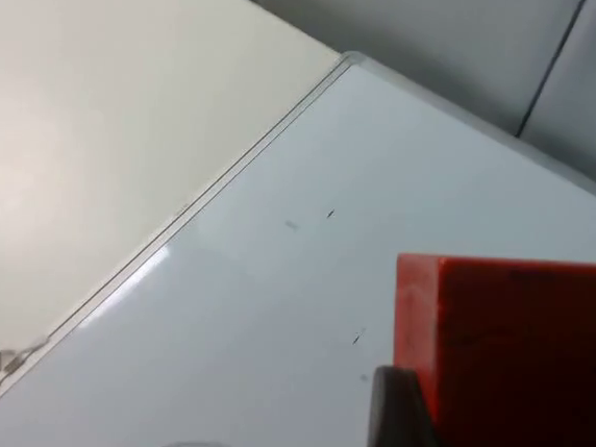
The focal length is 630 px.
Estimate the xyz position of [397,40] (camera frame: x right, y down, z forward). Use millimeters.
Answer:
(115, -211, 741)

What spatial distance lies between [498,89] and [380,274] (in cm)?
25.3

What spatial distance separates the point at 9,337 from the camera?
555mm

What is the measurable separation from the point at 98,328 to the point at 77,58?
33.4cm

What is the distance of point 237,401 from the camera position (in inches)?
20.71

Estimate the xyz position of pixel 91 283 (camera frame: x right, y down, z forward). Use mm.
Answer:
(-189, 55, 584)

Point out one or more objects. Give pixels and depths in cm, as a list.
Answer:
- red cube (535,359): 9.6 cm

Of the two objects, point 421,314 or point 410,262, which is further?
point 410,262

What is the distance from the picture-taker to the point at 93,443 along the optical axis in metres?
0.507

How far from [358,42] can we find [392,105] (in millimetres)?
132

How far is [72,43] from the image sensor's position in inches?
29.19

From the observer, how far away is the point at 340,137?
0.677 metres

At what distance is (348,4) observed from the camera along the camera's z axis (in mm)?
757

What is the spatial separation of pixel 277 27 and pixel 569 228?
15.77 inches

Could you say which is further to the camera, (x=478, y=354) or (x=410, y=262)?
(x=410, y=262)

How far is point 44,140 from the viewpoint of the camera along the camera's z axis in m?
0.668

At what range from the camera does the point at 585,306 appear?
9.7 cm

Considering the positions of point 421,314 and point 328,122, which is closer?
point 421,314
